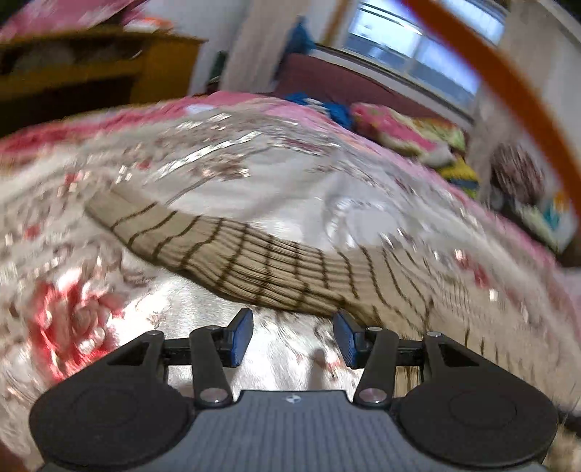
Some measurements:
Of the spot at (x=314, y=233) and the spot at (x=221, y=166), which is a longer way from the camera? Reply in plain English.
The spot at (x=221, y=166), by depth.

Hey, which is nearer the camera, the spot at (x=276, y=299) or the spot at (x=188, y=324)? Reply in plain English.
The spot at (x=188, y=324), by the look of it.

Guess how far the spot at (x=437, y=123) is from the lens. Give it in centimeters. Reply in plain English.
It's about 159.2cm away.

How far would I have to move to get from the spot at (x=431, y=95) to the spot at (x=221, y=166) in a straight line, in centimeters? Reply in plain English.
Roughly 211.7cm in a straight line.

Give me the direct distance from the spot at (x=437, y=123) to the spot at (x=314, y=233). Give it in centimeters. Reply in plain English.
It comes to 188.4cm.

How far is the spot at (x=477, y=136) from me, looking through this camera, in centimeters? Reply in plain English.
It's roughly 157.4cm from the lens.

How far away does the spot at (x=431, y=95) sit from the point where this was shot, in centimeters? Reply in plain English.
Around 168.6cm.

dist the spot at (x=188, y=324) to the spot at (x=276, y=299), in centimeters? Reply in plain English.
I get 6.5cm.

